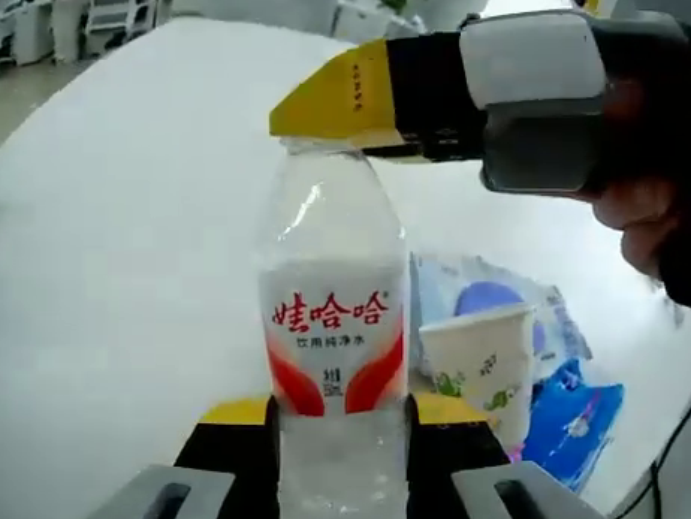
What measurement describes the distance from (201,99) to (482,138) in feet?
1.33

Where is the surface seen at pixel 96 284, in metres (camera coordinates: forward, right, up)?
(0.167, -0.169, -0.017)

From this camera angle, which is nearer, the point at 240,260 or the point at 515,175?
the point at 515,175

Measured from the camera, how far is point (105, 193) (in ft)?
0.70

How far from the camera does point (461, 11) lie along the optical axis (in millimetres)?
3254

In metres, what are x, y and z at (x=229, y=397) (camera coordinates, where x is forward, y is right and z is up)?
(0.160, -0.065, -0.079)

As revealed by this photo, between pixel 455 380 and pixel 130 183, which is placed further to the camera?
pixel 130 183

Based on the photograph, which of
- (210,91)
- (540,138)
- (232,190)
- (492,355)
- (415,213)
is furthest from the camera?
(210,91)

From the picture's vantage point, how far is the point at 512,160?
6.5 centimetres

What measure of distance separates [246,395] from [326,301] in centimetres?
11.9

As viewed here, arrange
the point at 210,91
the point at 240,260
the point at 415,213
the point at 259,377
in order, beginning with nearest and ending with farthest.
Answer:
the point at 259,377 < the point at 240,260 < the point at 415,213 < the point at 210,91

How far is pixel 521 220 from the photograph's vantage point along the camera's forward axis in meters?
0.42

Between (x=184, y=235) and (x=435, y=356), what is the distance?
19.2cm

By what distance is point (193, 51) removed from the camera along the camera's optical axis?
469 mm

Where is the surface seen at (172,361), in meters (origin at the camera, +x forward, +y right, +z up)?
(0.161, -0.101, -0.060)

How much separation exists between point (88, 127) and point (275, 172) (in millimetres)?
243

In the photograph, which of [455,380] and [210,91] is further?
[210,91]

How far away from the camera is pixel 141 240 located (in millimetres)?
202

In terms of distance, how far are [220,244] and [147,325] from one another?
0.08 m

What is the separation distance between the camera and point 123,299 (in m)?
0.17

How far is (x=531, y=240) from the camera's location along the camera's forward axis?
0.39 metres

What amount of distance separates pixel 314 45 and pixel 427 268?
2.422 ft

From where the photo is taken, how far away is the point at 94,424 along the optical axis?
0.385ft
